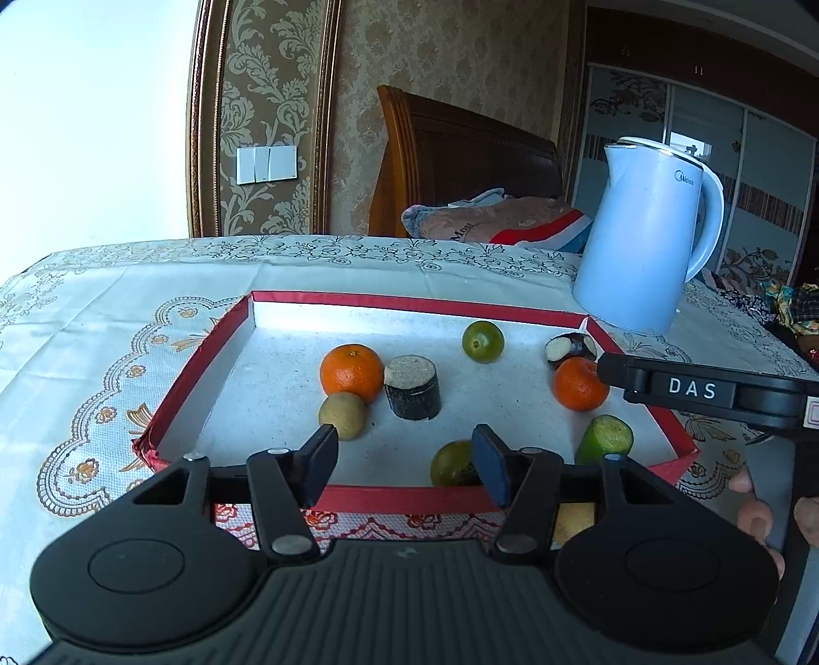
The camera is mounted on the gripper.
[INFO] the green citrus physical width: 3.5 cm.
[INFO] farther from camera (the green-brown fruit vs the red-rimmed white tray): The red-rimmed white tray.
[INFO] the dark cut cylinder width: 3.3 cm.
[INFO] camera range to the green citrus: 29.8 cm.
[INFO] camera depth of the cucumber stub: 20.1 cm.
